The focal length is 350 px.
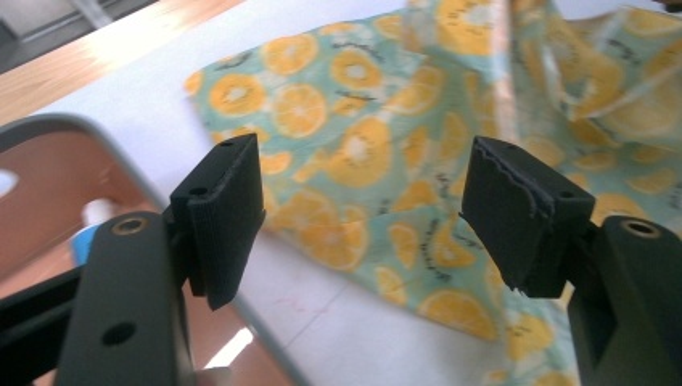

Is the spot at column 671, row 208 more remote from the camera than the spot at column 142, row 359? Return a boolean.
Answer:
true
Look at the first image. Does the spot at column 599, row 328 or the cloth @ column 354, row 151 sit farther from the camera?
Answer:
the cloth @ column 354, row 151
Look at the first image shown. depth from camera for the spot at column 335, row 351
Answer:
8.6 inches
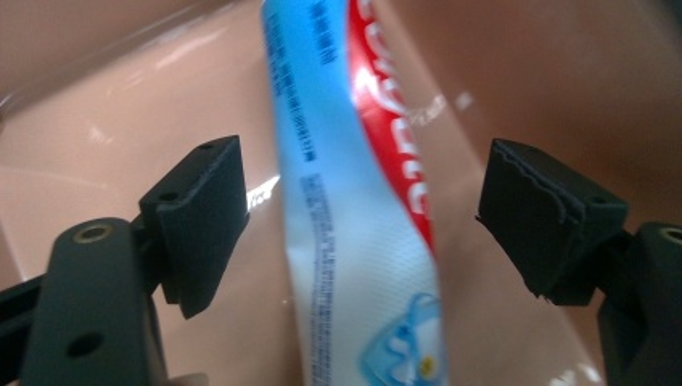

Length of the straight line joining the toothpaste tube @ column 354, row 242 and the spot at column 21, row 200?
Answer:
5.2 inches
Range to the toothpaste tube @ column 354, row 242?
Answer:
4.0 inches
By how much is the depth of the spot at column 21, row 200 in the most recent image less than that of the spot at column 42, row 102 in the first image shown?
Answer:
7.5 inches
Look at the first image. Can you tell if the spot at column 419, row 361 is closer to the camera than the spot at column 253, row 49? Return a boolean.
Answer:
true
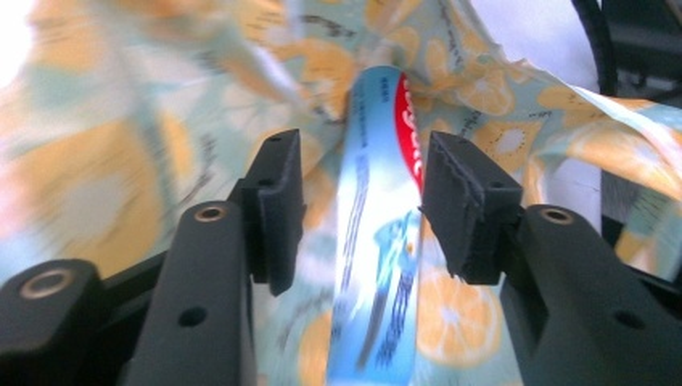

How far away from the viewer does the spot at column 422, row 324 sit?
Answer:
7.2 inches
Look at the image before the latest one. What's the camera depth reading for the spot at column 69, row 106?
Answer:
5.4 inches
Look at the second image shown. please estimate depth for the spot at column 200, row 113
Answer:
5.3 inches
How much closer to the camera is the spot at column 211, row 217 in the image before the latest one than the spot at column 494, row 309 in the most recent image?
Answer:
3.9 inches
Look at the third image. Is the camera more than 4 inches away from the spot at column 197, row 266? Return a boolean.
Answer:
false
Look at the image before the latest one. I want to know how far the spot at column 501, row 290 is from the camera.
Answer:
5.1 inches
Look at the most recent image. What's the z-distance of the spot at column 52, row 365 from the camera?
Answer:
2.0 inches
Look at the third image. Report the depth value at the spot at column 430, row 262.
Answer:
7.8 inches
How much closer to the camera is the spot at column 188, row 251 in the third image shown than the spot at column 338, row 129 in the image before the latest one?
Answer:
1.4 inches
